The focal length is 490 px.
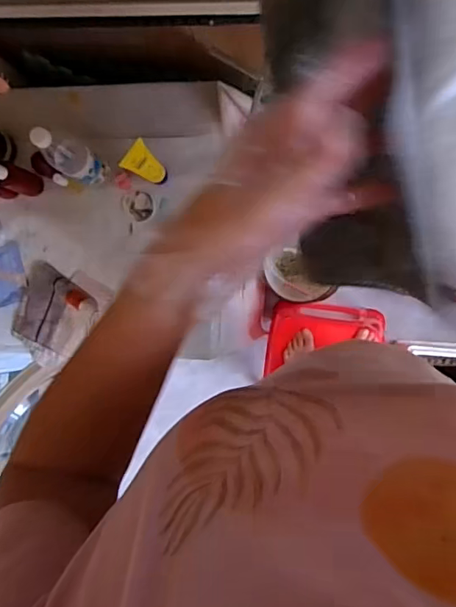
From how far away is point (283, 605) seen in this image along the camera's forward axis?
6.95 inches

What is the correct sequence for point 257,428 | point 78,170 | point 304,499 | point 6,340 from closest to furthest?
1. point 304,499
2. point 257,428
3. point 78,170
4. point 6,340

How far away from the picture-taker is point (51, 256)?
1141 mm

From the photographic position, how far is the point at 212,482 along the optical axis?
227 mm

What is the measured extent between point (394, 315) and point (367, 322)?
44.9cm

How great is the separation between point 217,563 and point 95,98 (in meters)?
1.088

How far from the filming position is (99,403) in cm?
32.9

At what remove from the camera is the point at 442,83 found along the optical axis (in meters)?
0.293

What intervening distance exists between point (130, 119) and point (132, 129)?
0.072ft

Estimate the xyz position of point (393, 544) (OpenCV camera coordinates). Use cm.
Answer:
(6.7, 9.8, 19.2)

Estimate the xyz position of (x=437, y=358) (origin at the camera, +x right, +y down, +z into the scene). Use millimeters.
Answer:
(671, 179, 1538)

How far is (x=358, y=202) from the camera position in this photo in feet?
0.947

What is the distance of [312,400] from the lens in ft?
0.839

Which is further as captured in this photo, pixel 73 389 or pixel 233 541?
pixel 73 389

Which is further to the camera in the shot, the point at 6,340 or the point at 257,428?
the point at 6,340

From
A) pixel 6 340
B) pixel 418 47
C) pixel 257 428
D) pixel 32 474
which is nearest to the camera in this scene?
pixel 257 428

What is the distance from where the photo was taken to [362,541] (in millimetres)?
195

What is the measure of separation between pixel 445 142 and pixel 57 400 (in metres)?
0.300

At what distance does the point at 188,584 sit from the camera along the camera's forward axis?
191mm

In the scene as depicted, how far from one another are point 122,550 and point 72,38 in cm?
130.4

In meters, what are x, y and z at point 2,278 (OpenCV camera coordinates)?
(-0.492, -0.054, 1.114)

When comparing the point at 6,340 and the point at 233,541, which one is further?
the point at 6,340

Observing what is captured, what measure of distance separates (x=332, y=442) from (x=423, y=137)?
0.204 metres
